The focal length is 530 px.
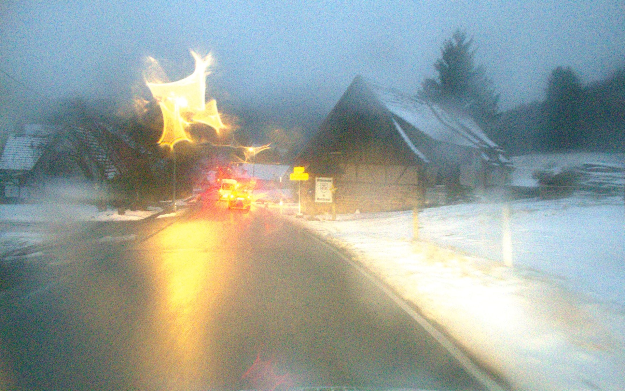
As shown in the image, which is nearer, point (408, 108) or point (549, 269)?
point (549, 269)

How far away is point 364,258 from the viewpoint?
12055 mm

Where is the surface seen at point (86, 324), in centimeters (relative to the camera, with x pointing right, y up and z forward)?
(-270, -147, 614)

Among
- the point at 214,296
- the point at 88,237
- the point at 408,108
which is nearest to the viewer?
the point at 214,296

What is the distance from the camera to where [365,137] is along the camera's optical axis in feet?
110

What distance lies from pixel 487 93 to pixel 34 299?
56.5m

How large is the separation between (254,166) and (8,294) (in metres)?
22.9

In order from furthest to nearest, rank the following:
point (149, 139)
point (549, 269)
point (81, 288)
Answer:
point (149, 139), point (549, 269), point (81, 288)

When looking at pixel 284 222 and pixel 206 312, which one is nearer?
pixel 206 312

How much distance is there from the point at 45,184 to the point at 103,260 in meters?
33.9

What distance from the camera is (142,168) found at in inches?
1409

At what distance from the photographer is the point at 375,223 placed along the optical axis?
22316mm

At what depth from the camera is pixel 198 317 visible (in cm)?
644

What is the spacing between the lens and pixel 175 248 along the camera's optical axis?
1403cm

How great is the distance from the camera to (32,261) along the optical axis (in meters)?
12.5

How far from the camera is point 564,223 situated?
16.5 m

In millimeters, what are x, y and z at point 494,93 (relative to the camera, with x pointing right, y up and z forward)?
(20594, 10960, 61201)

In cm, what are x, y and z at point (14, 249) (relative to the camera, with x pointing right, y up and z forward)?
(-882, -159, 1527)

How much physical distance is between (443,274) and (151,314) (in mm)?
4916

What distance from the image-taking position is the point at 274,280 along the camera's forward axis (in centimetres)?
902

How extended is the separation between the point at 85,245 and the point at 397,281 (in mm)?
10462

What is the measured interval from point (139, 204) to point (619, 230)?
3462 cm

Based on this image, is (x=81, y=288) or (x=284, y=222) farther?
(x=284, y=222)
